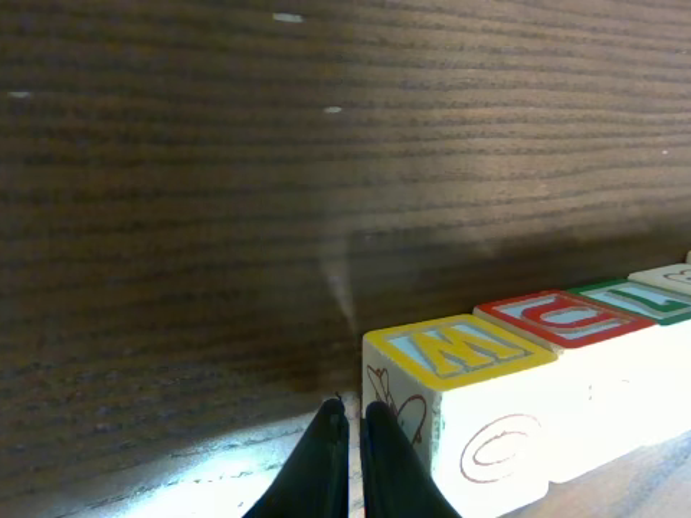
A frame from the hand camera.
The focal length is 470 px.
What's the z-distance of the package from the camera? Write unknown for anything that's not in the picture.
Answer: unknown
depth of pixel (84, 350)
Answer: 8.0cm
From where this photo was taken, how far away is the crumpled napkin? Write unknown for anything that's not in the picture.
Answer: unknown
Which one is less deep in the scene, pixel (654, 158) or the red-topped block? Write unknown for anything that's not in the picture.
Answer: the red-topped block
